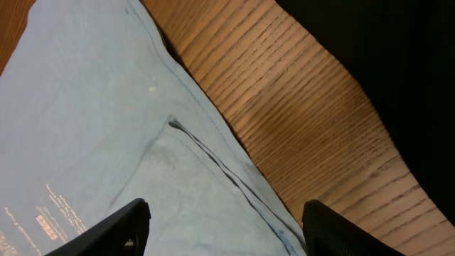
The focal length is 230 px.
Compared with the jaws, the black cover at (387, 38) is off to the right.
Seen from the wrist camera, the black cover at (387, 38) sits off the gripper axis vertically, at 0.063 m up.
In the pointing direction, the distance still to close between the jaws and the black cover at (387, 38) is 0.078 m.
